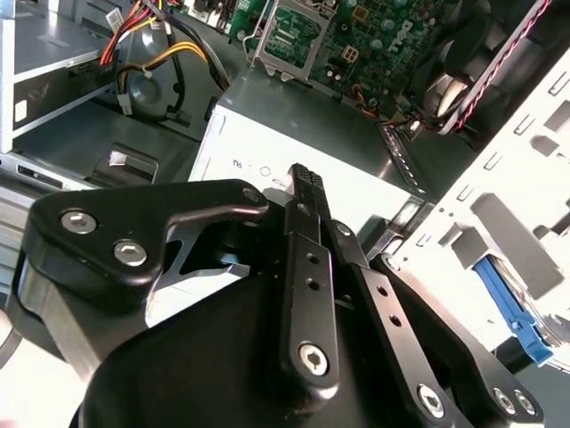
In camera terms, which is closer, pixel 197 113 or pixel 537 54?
pixel 537 54

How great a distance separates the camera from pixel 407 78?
310 millimetres

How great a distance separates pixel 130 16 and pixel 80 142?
0.103m

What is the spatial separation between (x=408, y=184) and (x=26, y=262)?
0.687 feet

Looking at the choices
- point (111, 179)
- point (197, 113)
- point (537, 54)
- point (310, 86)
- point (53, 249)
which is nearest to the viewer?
point (53, 249)

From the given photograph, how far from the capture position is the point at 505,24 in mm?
189

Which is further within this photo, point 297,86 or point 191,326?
point 297,86

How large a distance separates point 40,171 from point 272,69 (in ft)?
0.606

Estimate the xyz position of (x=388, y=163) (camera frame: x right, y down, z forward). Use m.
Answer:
(0.074, -0.034, 0.248)

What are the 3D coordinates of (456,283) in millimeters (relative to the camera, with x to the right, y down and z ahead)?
(230, 94, 466)

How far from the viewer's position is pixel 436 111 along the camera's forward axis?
224mm

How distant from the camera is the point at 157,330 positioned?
6.6cm

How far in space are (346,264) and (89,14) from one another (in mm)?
328

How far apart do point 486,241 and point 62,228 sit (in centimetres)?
42.0

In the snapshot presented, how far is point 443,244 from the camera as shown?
37.8 centimetres

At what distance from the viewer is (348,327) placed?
8.7 cm

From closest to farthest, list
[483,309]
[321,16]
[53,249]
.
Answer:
[53,249] → [321,16] → [483,309]

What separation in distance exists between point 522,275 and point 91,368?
34.3 cm

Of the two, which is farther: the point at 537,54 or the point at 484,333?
the point at 484,333

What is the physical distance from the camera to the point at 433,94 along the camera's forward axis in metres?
0.246

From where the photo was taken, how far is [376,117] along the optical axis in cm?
32.6

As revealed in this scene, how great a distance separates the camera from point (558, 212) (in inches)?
15.44

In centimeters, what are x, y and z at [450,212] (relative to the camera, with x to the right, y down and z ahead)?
(9.8, 0.0, 20.5)
